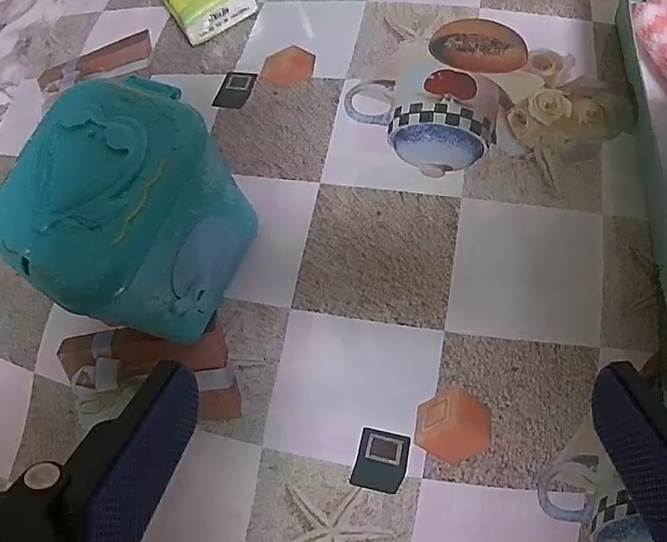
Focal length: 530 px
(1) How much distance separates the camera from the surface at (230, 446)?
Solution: Approximately 213 millimetres.
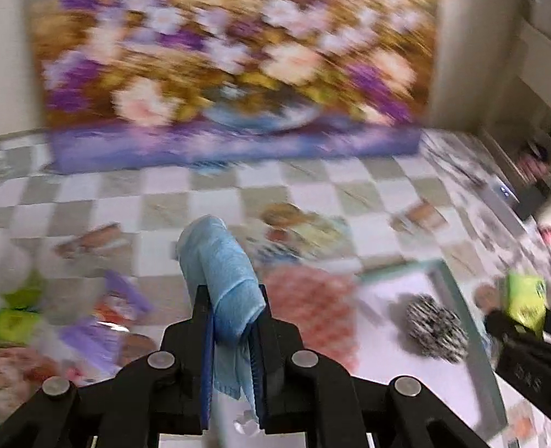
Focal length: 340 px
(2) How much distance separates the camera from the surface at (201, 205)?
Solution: Approximately 427 millimetres.
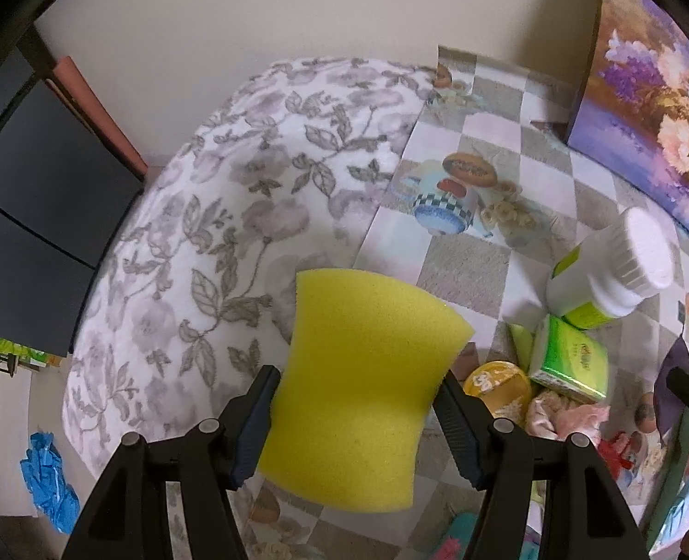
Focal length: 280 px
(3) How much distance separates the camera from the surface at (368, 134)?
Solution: Approximately 267 millimetres.
